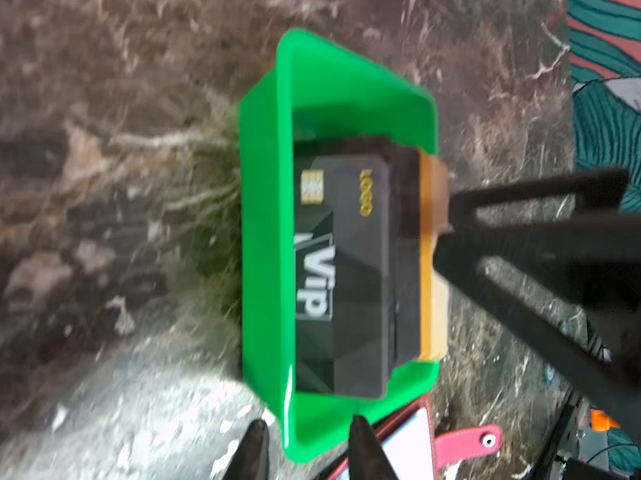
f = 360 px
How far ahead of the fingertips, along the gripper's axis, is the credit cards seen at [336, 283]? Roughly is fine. ~5cm
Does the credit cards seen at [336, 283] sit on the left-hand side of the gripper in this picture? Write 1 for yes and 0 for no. 0
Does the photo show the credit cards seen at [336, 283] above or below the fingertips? above
